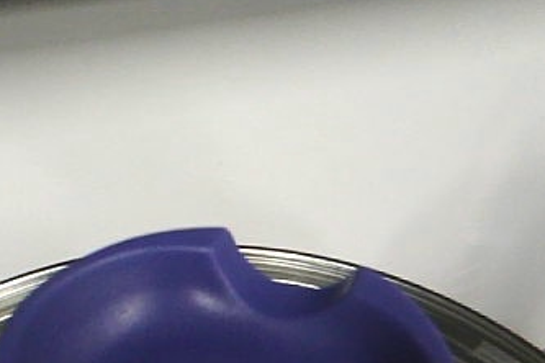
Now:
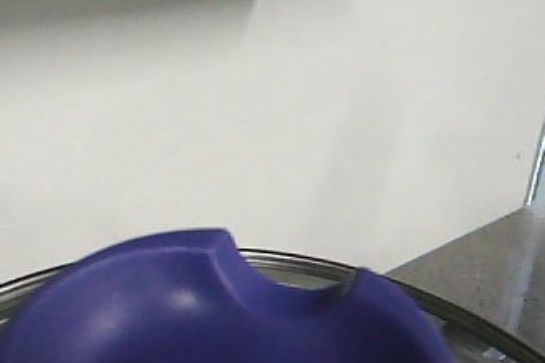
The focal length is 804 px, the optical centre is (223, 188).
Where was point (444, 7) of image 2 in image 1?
out of view
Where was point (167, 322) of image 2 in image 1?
moved
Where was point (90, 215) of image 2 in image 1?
[437, 189]
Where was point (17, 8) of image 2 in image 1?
out of view
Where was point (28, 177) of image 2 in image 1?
[384, 148]
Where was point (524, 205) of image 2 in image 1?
out of view
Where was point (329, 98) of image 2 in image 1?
out of view
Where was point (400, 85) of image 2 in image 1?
out of view
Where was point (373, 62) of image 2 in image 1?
out of view
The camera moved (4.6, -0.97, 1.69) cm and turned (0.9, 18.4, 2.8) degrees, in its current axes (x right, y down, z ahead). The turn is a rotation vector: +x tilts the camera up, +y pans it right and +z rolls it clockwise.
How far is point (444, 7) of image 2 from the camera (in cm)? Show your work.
Same point in image 1: out of view, so can't triangulate
Estimated depth: about 60.0 cm
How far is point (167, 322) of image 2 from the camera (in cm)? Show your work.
Same point in image 1: it moved, so can't triangulate
Estimated depth: about 11.4 cm
